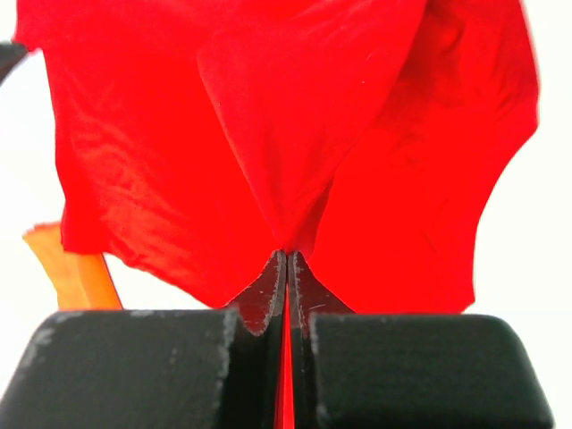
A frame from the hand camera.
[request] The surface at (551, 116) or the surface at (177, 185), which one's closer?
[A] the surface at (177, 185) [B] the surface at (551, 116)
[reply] [B]
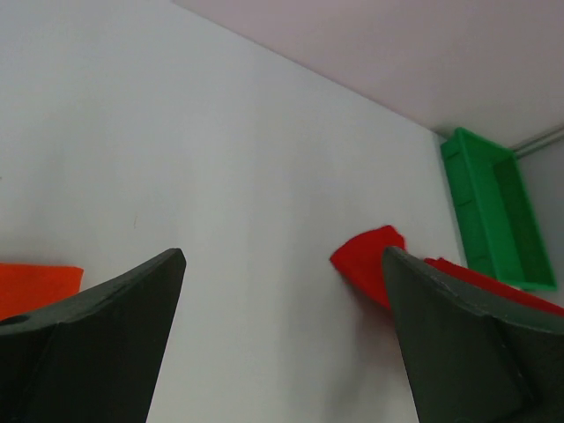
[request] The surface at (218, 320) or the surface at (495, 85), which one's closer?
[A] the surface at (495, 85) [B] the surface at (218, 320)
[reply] [B]
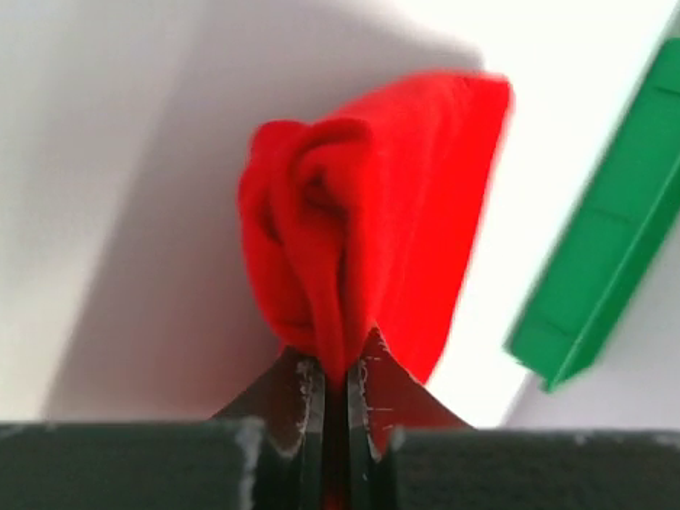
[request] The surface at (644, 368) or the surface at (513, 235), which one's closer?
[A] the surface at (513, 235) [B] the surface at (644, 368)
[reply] [A]
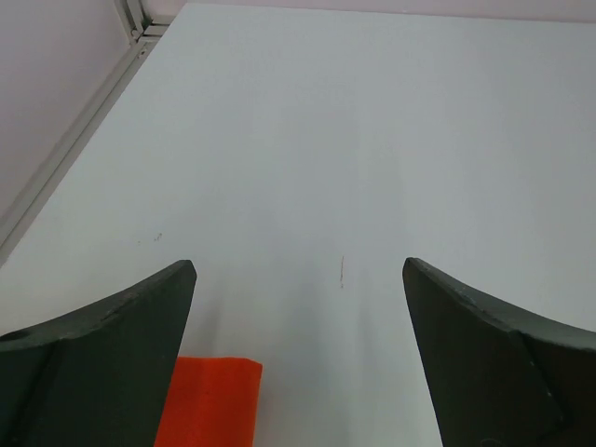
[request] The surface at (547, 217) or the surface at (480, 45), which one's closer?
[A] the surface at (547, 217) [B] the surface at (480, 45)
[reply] [A]
